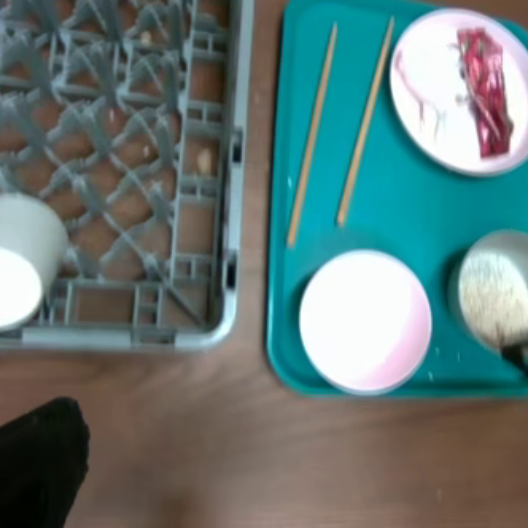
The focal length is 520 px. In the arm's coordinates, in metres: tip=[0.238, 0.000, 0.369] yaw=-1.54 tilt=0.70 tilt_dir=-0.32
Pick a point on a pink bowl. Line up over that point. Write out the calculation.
Pink bowl: pixel (363, 314)
Where the gripper would land: (213, 359)
Offset right in the picture ≈ 0.129 m
Offset up in the picture ≈ 0.042 m
Picture right, in the arm's axes = (cos(yaw), sin(yaw)) = (cos(-1.54), sin(-1.54)) = (0.031, -1.000)
Picture up, in the arm's axes = (-sin(yaw), cos(yaw)) = (1.000, 0.031)
Move = offset right × picture right + offset up × picture up = 0.129 × (0.031, -1.000) + 0.042 × (1.000, 0.031) = (0.046, -0.128) m
New position = tip + move = (0.238, 0.000) + (0.046, -0.128) = (0.284, -0.128) m
Length of the move = √(0.046² + (-0.128)²) = 0.136 m
Lined up already (within 0.02 m)? 0.136 ≥ 0.02, so no
